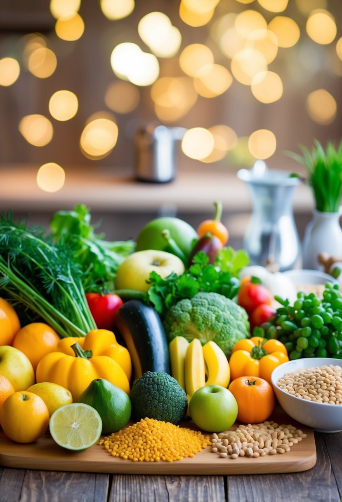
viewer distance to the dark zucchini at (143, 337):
46.9 inches
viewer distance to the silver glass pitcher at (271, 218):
59.6 inches
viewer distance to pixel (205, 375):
46.3 inches
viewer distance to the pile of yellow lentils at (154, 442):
40.7 inches
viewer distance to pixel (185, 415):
43.4 inches
